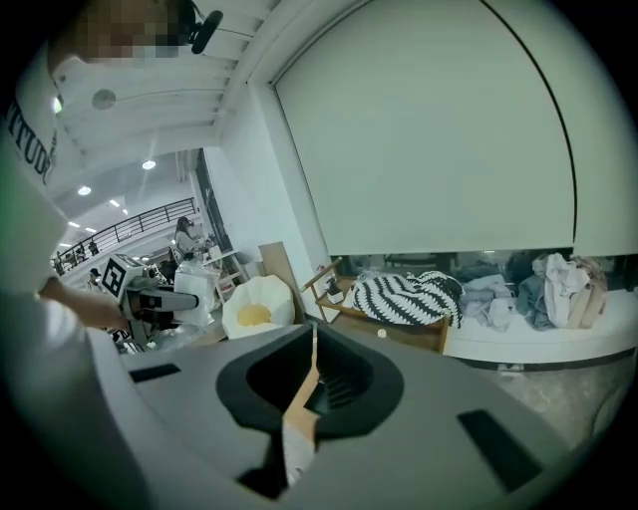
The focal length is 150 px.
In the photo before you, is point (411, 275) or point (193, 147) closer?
point (411, 275)

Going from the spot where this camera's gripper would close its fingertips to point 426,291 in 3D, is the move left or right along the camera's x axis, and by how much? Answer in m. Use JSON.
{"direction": "right", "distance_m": 0.417}

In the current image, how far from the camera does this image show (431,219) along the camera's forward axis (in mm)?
718

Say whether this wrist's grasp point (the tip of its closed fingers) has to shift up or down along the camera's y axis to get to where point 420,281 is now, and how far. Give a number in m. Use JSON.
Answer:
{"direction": "down", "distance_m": 0.072}

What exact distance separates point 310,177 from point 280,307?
1290mm

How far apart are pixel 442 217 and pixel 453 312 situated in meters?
0.507

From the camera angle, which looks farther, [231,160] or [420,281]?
[231,160]

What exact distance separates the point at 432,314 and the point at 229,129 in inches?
99.57

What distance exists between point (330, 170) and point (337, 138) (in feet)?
0.767

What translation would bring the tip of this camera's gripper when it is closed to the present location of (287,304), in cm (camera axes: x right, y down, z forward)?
(-30.3, 48.2, 140.5)

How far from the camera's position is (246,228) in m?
2.041

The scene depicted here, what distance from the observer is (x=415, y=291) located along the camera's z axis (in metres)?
0.544

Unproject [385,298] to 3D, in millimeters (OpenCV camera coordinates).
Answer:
(274, 183, 567)

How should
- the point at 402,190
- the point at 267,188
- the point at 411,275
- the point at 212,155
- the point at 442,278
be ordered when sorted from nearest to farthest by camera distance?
the point at 442,278 < the point at 411,275 < the point at 402,190 < the point at 267,188 < the point at 212,155

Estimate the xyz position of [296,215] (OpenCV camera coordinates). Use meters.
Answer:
(-0.169, -0.304, 1.201)

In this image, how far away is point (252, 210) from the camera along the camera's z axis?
67.10 inches

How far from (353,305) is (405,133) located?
0.959 m

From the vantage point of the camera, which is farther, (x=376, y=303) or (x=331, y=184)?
(x=331, y=184)

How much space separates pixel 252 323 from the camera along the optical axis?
1.445m

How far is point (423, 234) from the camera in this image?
0.779 metres

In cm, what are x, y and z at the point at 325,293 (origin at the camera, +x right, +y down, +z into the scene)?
(5.1, 25.4, 92.8)

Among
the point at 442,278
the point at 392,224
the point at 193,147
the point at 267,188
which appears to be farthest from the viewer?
the point at 193,147

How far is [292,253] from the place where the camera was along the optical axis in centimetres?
143.5

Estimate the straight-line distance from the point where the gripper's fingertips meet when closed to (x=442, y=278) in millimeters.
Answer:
678

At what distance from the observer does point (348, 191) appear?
1.017m

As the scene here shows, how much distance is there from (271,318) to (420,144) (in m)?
1.869

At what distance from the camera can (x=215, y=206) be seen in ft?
12.814
